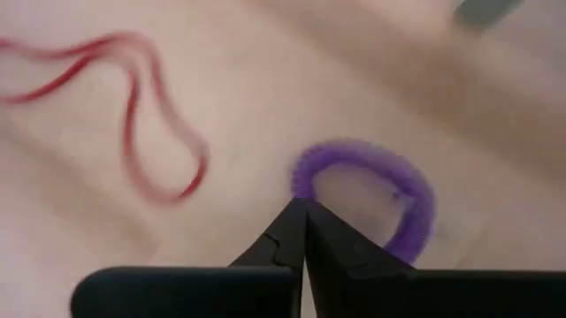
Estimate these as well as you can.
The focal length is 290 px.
1. Which is further into the scene, the spot at pixel (501, 104) or the spot at pixel (42, 65)? Tell me briefly.
The more distant is the spot at pixel (42, 65).
2. Is the spot at pixel (62, 198) or the spot at pixel (470, 281) the nearer one? Tell me briefly.
The nearer one is the spot at pixel (470, 281).
3. Say the depth of the spot at pixel (72, 81). Give it in cm. Round it. Tell me briefly.
The spot at pixel (72, 81) sits about 14 centimetres away.
